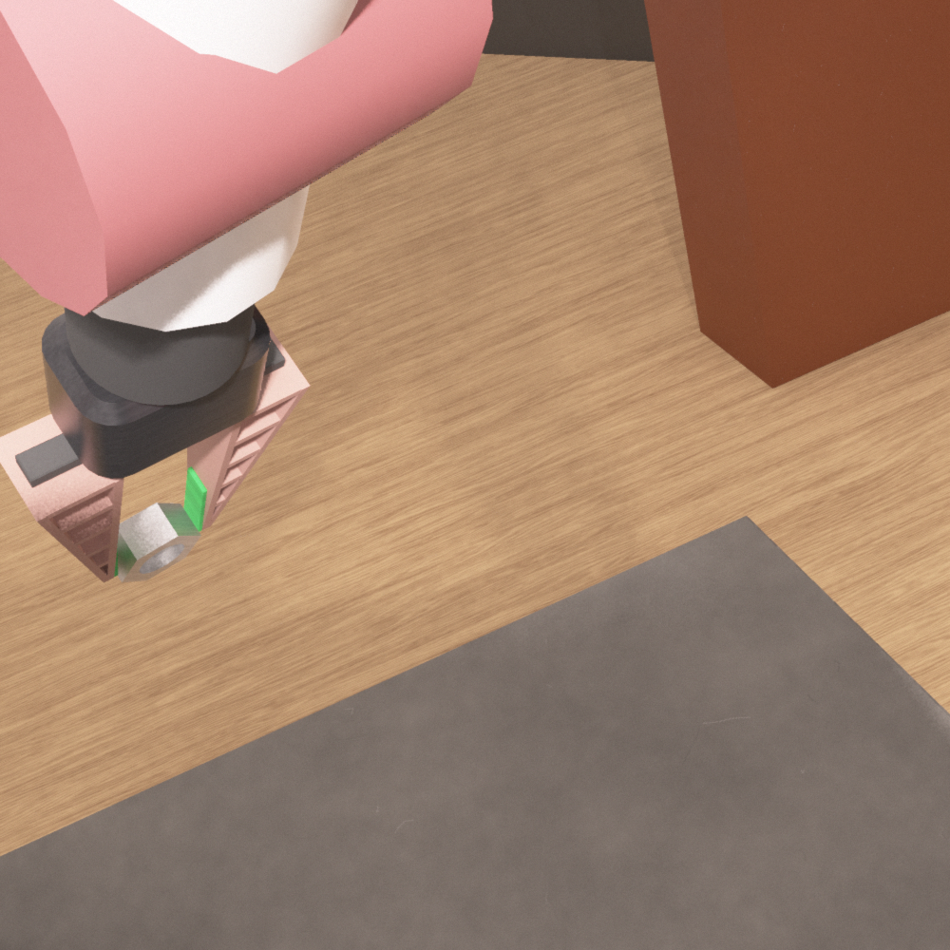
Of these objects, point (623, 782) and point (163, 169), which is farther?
point (623, 782)

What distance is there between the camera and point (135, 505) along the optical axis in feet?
7.14

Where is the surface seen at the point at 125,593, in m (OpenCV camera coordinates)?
(-0.562, 0.190, 1.973)

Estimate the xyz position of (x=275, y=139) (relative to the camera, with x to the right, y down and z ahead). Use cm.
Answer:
(-3.7, -6.1, 22.4)

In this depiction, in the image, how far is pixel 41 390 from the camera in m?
2.65

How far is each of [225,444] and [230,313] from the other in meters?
0.14

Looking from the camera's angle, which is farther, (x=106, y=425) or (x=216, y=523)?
(x=216, y=523)

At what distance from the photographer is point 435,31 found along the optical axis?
24.0 centimetres

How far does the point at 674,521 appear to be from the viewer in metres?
1.77

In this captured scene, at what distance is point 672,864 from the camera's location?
0.46 metres

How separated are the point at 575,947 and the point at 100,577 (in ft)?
0.75

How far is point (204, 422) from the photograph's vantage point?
1.246 ft

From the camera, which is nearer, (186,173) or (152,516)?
(186,173)

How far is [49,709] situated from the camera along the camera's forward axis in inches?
70.49

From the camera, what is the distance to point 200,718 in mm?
1692

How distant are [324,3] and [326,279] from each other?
8.433 ft

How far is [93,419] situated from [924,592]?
1.38 metres

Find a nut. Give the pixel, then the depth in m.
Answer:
(154, 541), 0.492 m
